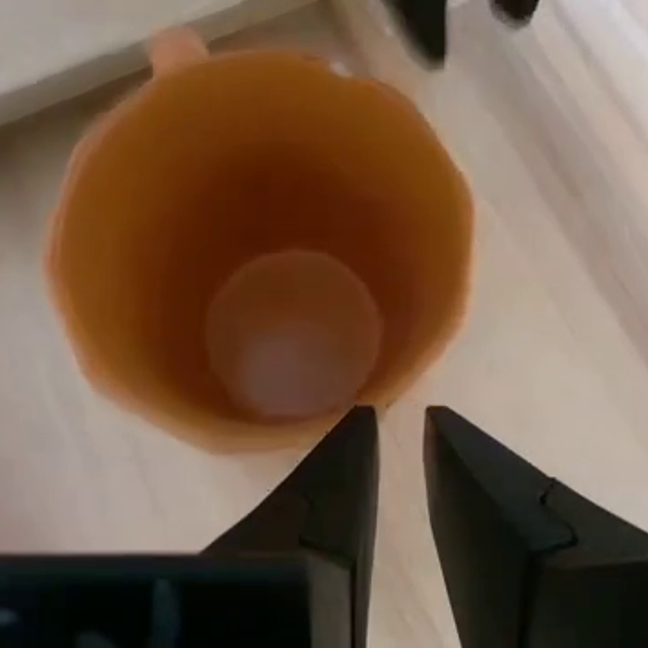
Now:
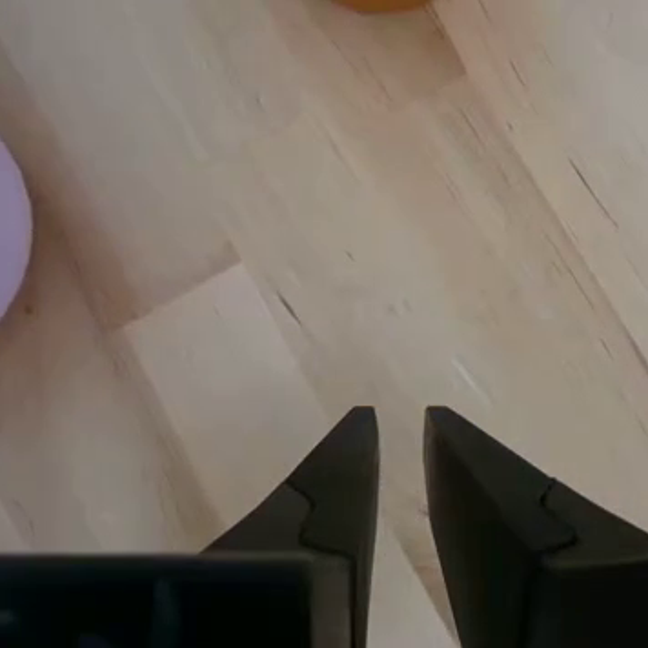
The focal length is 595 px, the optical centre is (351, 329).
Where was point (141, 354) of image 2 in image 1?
out of view
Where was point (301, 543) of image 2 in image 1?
on the gripper
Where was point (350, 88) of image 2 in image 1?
hidden
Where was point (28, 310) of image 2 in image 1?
out of view
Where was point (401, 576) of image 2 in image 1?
out of view
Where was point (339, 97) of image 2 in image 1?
hidden
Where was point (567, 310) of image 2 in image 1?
out of view
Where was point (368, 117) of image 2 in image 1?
hidden
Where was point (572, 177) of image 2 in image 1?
hidden
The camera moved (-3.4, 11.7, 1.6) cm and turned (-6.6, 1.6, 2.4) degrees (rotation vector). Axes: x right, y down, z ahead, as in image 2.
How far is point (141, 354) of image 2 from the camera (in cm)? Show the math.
Same point in image 1: out of view, so can't triangulate
Estimated depth ≈ 17.3 cm
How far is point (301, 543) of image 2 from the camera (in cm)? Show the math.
Same point in image 1: it moves with the camera, so can't triangulate
Estimated depth ≈ 6.0 cm
